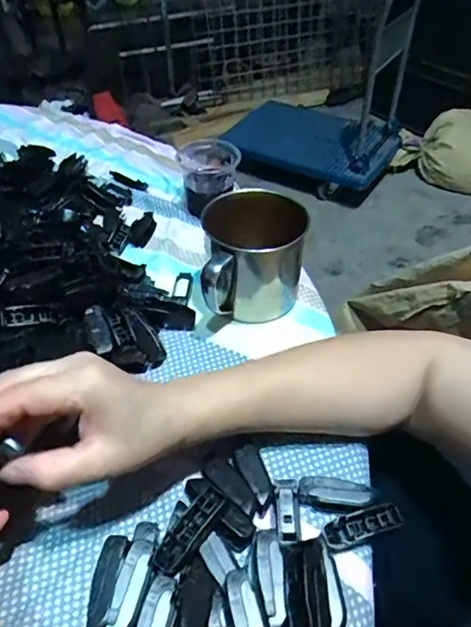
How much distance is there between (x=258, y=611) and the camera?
0.855ft

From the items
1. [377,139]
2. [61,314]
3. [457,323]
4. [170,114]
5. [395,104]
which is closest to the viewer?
[61,314]

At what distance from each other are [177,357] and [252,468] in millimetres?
130

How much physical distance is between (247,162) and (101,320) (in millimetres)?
1728

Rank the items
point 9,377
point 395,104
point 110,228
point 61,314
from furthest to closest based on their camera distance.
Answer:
point 395,104
point 110,228
point 61,314
point 9,377

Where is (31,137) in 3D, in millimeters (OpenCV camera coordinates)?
(-302, -261, 710)

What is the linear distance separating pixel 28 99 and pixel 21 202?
182.8 cm

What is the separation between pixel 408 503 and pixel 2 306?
388 millimetres

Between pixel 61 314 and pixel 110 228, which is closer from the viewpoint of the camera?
pixel 61 314

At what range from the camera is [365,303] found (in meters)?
1.116

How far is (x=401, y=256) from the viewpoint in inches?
70.70

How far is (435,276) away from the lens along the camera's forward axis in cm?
93.6

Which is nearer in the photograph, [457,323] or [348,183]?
[457,323]

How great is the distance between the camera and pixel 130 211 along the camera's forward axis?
57.0 cm

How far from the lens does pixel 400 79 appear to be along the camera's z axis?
6.854 ft

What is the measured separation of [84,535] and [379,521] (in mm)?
195

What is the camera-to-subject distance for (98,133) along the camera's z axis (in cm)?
71.5

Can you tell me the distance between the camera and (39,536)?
318mm

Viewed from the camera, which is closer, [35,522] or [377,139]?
[35,522]

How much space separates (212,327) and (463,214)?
1.838m

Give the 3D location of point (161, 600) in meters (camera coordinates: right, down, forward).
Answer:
(-0.041, 0.160, 0.268)

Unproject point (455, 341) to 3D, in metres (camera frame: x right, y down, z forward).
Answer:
(0.165, 0.021, 0.361)

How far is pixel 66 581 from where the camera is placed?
29.9cm
